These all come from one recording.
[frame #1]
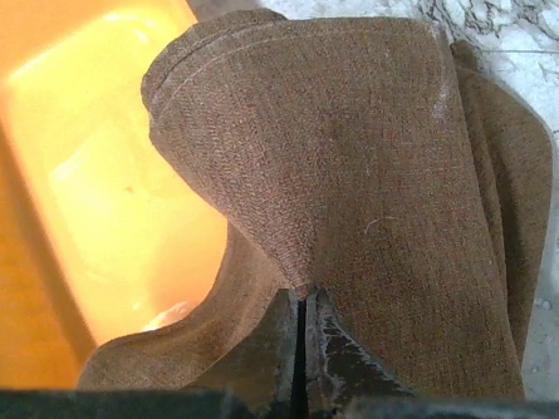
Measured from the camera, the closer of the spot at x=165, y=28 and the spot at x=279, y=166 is the spot at x=279, y=166.
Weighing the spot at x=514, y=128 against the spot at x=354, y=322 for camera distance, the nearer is the spot at x=354, y=322.
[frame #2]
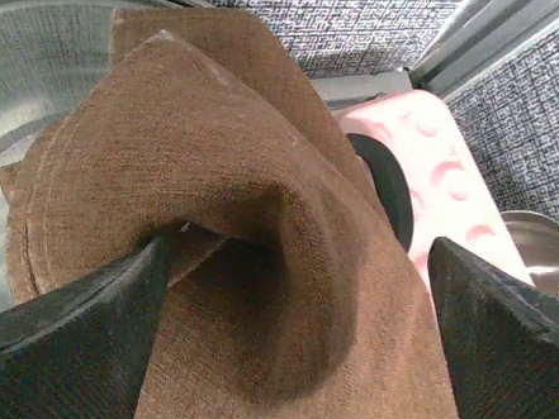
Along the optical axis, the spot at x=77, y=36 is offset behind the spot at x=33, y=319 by 0.18 metres.
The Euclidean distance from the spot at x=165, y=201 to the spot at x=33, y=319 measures 0.05 metres.
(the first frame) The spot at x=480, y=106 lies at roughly 0.23 metres from the camera.
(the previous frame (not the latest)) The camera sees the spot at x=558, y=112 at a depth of 0.24 metres.
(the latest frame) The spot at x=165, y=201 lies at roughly 0.14 metres from the camera.
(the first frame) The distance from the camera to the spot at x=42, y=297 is 0.27 metres.
